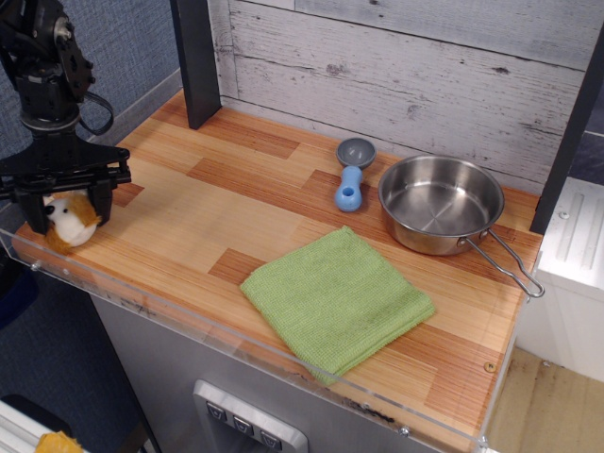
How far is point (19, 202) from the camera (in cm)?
43.6
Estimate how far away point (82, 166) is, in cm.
43.9
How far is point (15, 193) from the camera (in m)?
0.431
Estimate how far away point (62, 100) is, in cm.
39.1
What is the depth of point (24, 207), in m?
0.441
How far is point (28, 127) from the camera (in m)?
0.396
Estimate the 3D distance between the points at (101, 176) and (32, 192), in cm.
5.1
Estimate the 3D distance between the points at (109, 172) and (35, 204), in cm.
6.0
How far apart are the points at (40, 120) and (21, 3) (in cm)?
12.3
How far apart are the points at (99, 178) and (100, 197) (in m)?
0.017
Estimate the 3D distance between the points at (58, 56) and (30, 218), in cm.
14.6
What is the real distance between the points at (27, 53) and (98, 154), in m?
0.110
